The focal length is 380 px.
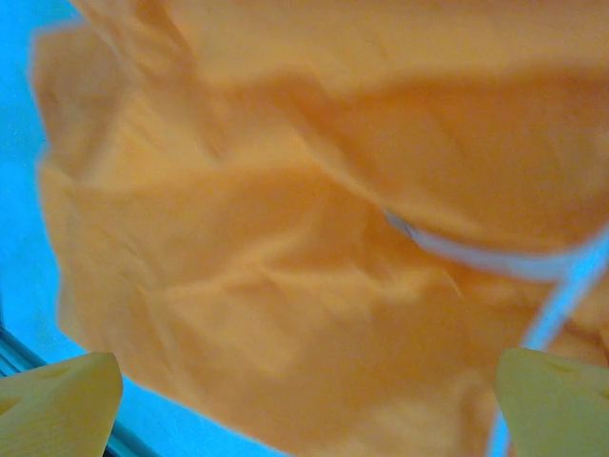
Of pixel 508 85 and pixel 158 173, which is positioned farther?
pixel 158 173

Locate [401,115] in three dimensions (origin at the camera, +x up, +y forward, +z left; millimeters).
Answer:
(54, 176, -48)

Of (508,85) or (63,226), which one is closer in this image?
(508,85)

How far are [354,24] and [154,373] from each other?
31.4 centimetres

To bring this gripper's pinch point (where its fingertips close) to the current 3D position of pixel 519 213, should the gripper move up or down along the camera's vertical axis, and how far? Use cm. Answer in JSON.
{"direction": "up", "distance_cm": 4.2}

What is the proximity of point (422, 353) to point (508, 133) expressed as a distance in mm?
111

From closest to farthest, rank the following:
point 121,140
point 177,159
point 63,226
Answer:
point 177,159
point 121,140
point 63,226

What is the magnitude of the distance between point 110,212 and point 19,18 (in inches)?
9.43

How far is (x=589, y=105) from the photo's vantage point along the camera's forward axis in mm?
140

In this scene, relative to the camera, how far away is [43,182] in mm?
402

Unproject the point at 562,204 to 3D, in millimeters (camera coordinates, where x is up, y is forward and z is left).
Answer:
(10, 148, -105)

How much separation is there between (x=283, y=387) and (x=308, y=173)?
0.142m

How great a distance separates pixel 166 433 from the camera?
1.086 feet

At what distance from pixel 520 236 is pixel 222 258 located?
0.599ft

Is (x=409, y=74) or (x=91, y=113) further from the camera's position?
(x=91, y=113)

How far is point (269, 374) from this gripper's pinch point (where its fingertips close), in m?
0.173

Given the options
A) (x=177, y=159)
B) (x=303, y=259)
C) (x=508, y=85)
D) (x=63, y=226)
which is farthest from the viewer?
(x=63, y=226)

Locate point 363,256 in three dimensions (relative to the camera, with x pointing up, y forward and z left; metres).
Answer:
(-0.014, 0.200, -0.034)

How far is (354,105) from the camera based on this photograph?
187mm

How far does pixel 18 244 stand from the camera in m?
0.462

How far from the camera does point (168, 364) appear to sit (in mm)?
316

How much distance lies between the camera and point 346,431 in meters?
0.223

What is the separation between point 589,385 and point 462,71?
136 millimetres

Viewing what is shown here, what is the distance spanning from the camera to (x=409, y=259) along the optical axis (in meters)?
0.186

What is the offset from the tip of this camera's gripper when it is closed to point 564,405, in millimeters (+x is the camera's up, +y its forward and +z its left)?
(2, -24, -48)

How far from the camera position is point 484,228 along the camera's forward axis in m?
0.165

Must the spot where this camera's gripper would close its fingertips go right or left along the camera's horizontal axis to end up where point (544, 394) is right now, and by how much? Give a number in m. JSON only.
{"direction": "right", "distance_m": 0.048}
